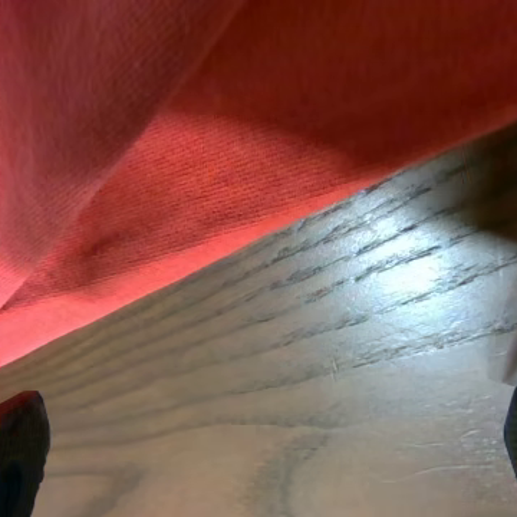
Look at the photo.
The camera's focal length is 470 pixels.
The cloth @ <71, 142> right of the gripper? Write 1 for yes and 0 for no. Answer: 0
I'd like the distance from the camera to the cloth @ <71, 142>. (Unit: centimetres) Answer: 9.1 cm
